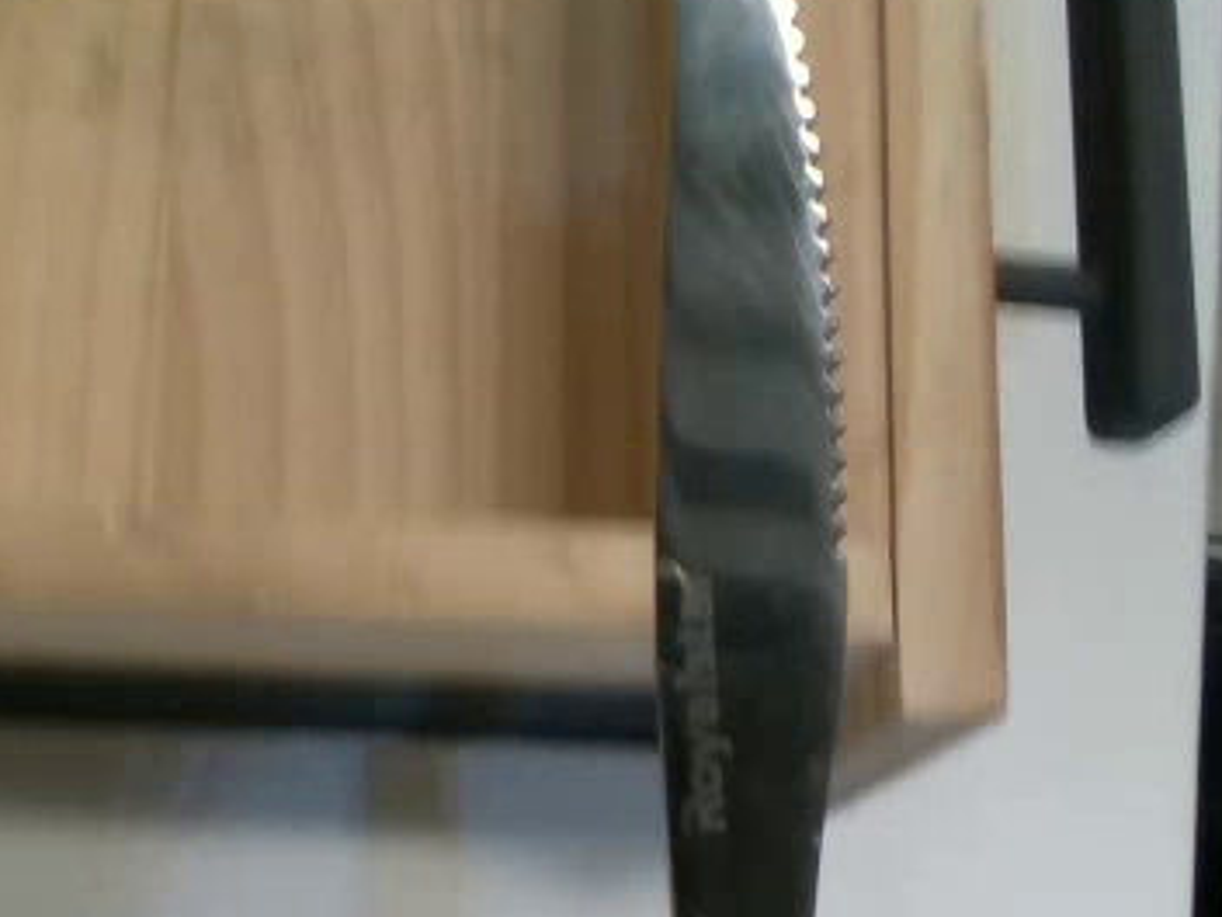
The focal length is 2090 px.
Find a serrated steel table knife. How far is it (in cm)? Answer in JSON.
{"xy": [751, 595], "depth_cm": 17.0}
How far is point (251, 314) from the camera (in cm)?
42.1
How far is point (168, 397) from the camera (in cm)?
41.6
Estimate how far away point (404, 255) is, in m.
0.427
